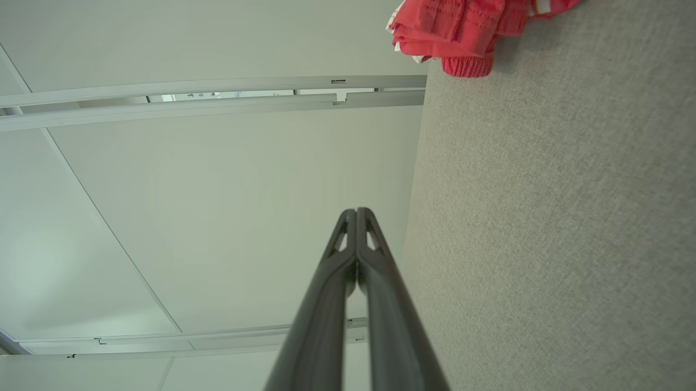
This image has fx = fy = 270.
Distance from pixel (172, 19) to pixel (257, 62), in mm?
189 mm
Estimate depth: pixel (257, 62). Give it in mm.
628 mm
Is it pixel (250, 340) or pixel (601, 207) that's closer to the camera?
Pixel (601, 207)
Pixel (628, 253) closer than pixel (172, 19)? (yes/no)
Yes
